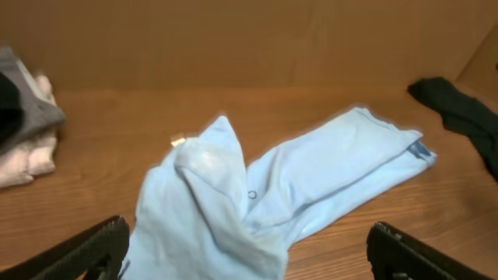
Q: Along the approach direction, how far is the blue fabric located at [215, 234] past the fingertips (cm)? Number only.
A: 13.2
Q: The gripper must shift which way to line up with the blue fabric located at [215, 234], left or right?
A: left
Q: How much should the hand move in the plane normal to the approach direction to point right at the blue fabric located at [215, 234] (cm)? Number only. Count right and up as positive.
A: -3.8, -14.2
